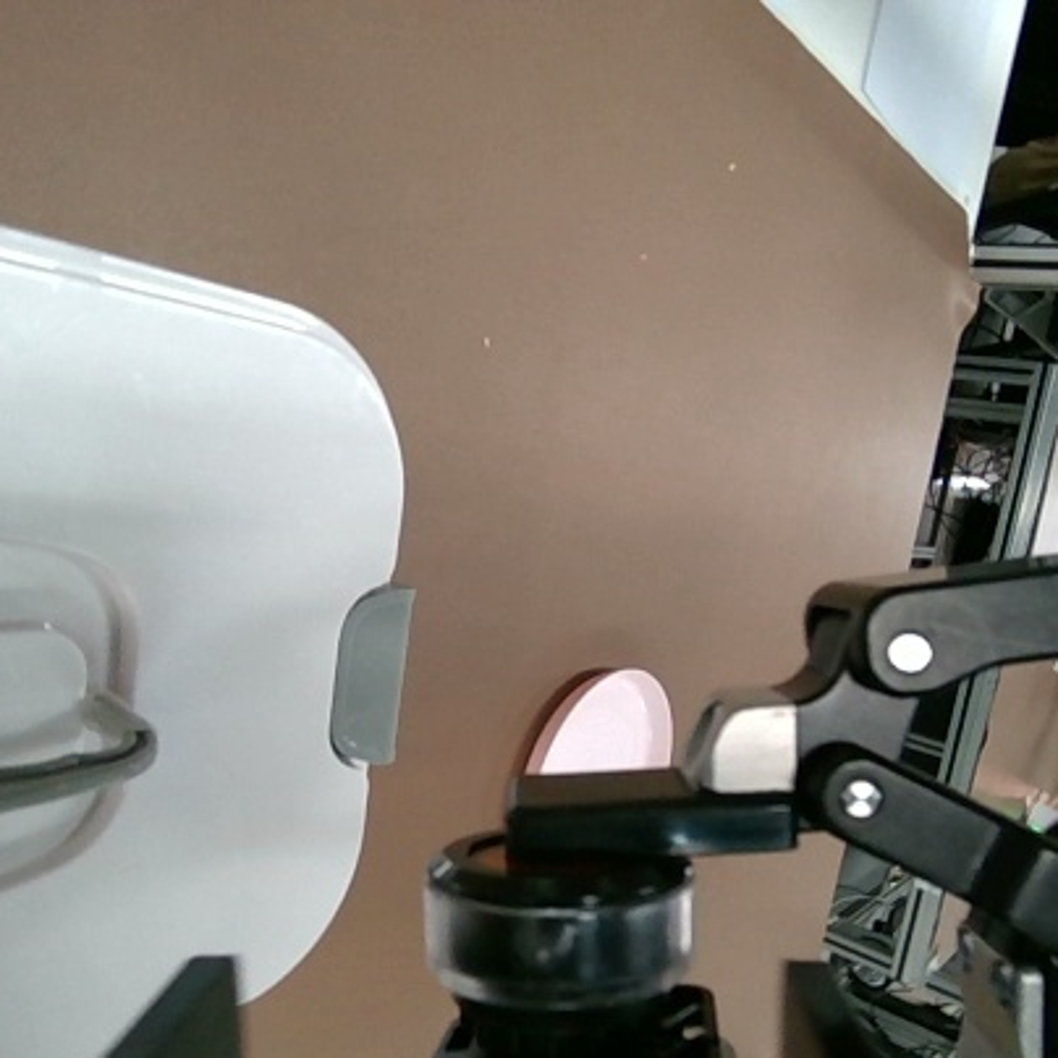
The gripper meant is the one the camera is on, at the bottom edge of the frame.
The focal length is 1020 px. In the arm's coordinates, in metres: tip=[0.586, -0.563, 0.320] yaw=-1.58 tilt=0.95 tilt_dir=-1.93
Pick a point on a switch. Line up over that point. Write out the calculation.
Switch: at (559, 1051)
Going straight down, the gripper lands at: (74, 783)
Gap right in the picture ~ 0.020 m
Gap up in the picture ~ -0.025 m
Picture right, in the arm's axes = (cos(yaw), sin(yaw)) = (cos(-1.58), sin(-1.58)) = (-0.009, -1.000)
Picture up, in the arm's axes = (-sin(yaw), cos(yaw)) = (1.000, -0.009)
Move = gap right * picture right + gap up * picture up = 0.020 * (-0.009, -1.000) + (-0.025) * (1.000, -0.009) = (-0.025, -0.020) m
Target = tip + move = (0.586, -0.563) + (-0.025, -0.020) = (0.561, -0.583) m
Distance to move = sqrt((-0.025)**2 + (-0.020)**2) = 0.032 m
Lined up before moving (within 0.02 m)? 0.032 >= 0.02, so no
